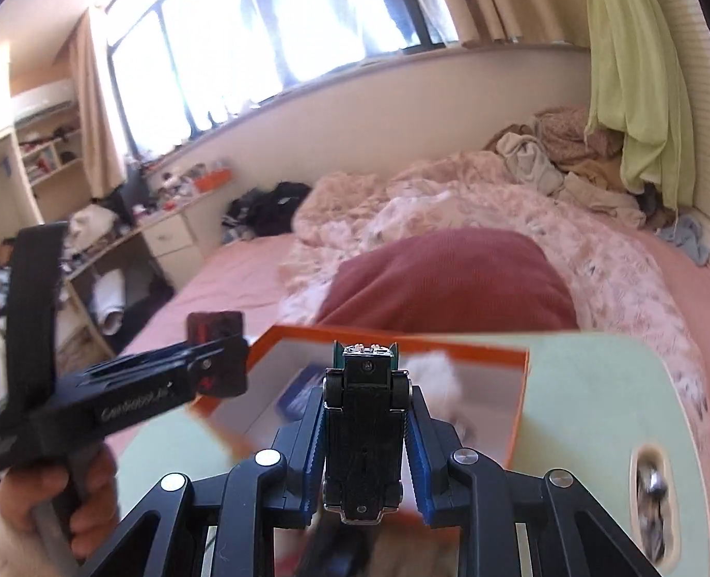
Relative to the camera, is the toy car near (364, 428) nearer than the green lap table near (596, 403)?

Yes.

Estimate the real-world distance between the green lap table near (596, 403) and the spot at pixel (316, 496).

24.9 centimeters.

Tell me how far into the scene the spot at pixel (243, 182) sits, measured from the camera.

142.8 centimeters.

Distance from the toy car near (364, 428) to the spot at pixel (523, 413)?

18.8 centimeters.

What's the depth to the spot at pixel (526, 109)?

87.0 centimeters.

Tell me how far it is between the spot at pixel (396, 53) and the spot at pixel (526, 109).

52.8 centimeters.

Please tell me the depth of the spot at pixel (523, 413) as seen from the camera.

21.4 centimeters.

does the spot at pixel (396, 53) sit further than 240 centimeters away from the lens

No.

